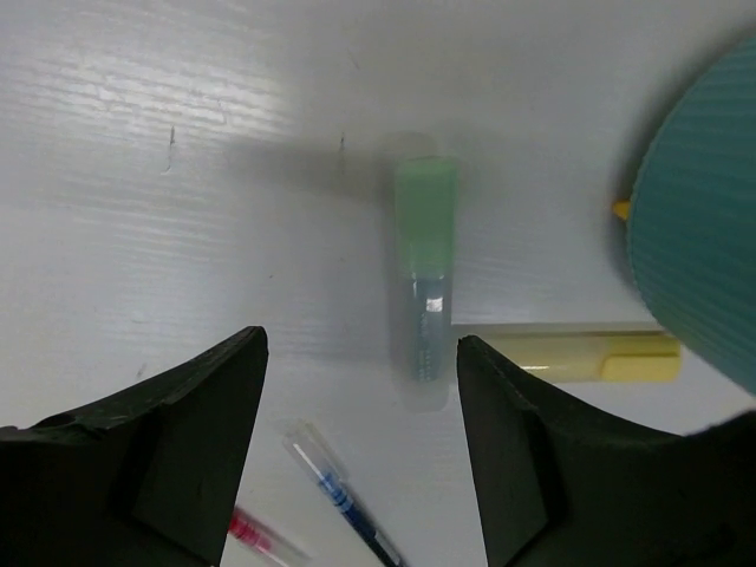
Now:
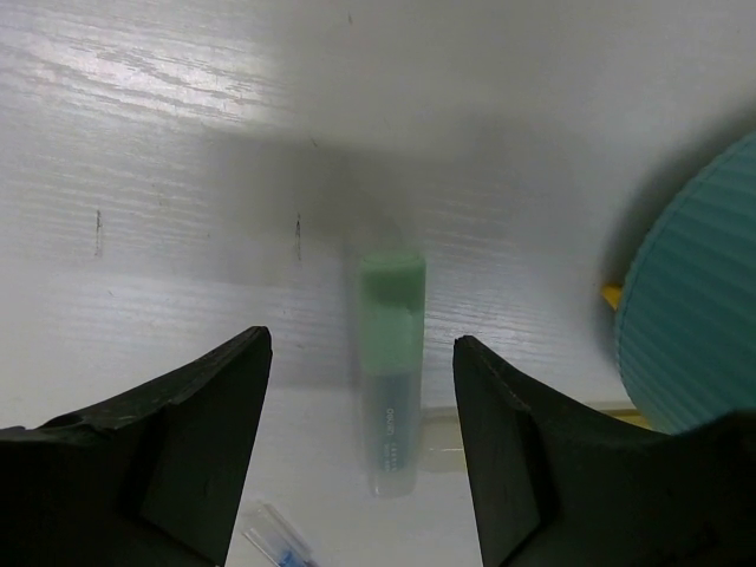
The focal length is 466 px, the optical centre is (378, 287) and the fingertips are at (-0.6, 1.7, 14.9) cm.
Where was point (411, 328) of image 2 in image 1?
[443, 231]
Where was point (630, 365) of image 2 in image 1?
[646, 281]
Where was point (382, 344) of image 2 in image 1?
[416, 248]
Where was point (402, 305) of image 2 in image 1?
[435, 208]
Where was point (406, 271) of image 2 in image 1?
[439, 174]
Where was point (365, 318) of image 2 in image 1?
[401, 222]
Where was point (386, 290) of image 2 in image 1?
[420, 194]
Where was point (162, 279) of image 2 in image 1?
[223, 192]
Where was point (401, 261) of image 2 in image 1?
[434, 166]
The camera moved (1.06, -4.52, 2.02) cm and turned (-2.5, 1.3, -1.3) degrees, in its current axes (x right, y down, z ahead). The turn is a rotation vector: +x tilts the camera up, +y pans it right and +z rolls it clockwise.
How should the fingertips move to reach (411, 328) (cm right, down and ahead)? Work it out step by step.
Same point in image 1: (443, 231)
Lens distortion: small
Corrected for the turn = (443, 231) rotated by (2.5, -1.3, 1.3) degrees = (434, 212)
Shift in y = 212 - 328 = -116 px
Pixels from centre = 212 - 287 = -75 px
Depth = (focal length * move down - pixels from centre * move ahead) / shift = (466 * (-4.52) - (-75) * 2.02) / (-116) = (-2106.32 - (-151.5)) / (-116) = -1954.82 / (-116) = 16.9 cm
Right of the camera = (x - centre x) * depth / focal length = (411 - 378) * 16.9 / 466 = 1.2 cm
Down from the camera = (y - centre y) * depth / focal length = (328 - 287) * 16.9 / 466 = 1.5 cm
From the fingertips = (right, down, depth) - fingertips = (1.2, 1.5, 16.9) - (-0.6, 1.7, 14.9) = (1.8, -0.2, 2.0) cm
Between the fingers? maybe
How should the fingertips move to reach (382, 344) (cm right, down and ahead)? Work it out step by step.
Same point in image 1: (416, 248)
Lens distortion: small
Corrected for the turn = (416, 248) rotated by (2.5, -1.3, 1.3) degrees = (407, 228)
Shift in y = 228 - 344 = -116 px
Pixels from centre = 228 - 287 = -59 px
Depth = (focal length * move down - pixels from centre * move ahead) / shift = (466 * (-4.52) - (-59) * 2.02) / (-116) = (-2106.32 - (-119.18)) / (-116) = -1987.14 / (-116) = 17.1 cm
Right of the camera = (x - centre x) * depth / focal length = (382 - 378) * 17.1 / 466 = 0.1 cm
Down from the camera = (y - centre y) * depth / focal length = (344 - 287) * 17.1 / 466 = 2.1 cm
From the fingertips = (right, down, depth) - fingertips = (0.1, 2.1, 17.1) - (-0.6, 1.7, 14.9) = (0.7, 0.4, 2.2) cm
Between the fingers? no
